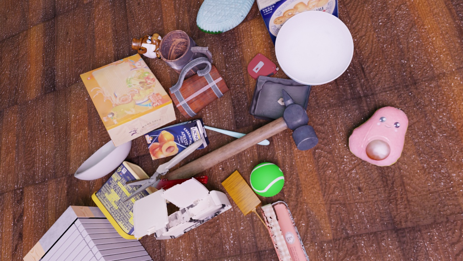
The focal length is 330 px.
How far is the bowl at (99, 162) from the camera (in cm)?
75.2
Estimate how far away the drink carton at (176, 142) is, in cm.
72.5
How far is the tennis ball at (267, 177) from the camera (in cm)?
63.5
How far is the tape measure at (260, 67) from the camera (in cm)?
72.1
